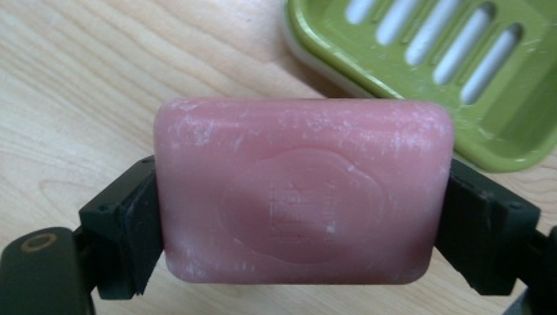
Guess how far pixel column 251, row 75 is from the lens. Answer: about 13.9 centimetres
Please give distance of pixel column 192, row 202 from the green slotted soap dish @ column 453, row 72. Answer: about 13.8 centimetres
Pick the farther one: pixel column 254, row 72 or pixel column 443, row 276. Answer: pixel column 443, row 276
